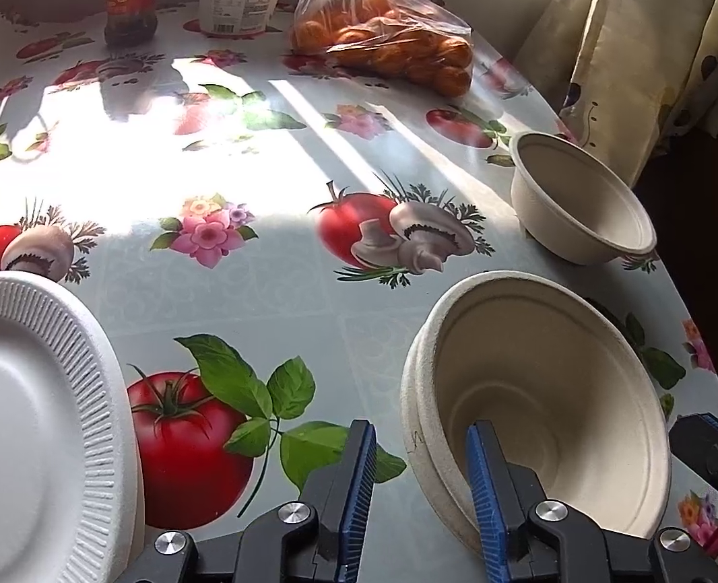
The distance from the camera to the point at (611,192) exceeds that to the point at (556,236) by 5 centimetres.
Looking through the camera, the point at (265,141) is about 28 centimetres away.
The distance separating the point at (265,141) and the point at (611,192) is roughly 28 centimetres.
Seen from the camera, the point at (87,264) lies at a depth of 19 centimetres.
